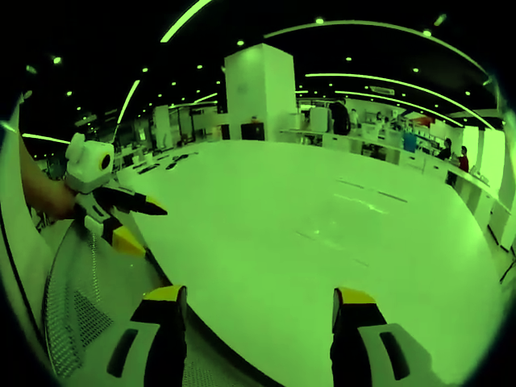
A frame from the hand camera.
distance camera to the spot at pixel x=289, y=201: 43.9 centimetres.
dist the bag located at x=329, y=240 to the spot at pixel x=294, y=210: 12.8 centimetres.
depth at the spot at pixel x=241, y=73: 249.4 centimetres.
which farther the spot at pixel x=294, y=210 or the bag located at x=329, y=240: The spot at pixel x=294, y=210.
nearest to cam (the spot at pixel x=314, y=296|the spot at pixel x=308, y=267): The spot at pixel x=314, y=296.
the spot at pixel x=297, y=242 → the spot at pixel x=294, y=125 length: 266.0 centimetres.
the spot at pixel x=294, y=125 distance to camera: 250.9 centimetres.
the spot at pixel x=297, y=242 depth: 30.3 centimetres.
